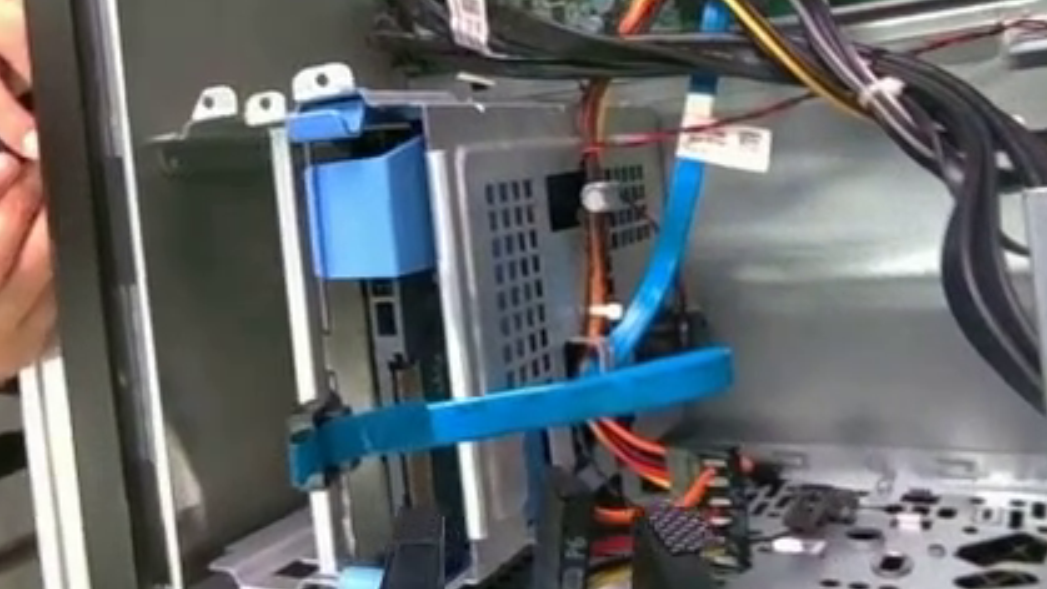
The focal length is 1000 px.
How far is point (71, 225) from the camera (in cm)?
24.6
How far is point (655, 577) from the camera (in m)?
0.137
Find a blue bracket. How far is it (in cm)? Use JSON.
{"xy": [331, 442], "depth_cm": 17.0}
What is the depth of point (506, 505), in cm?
23.2
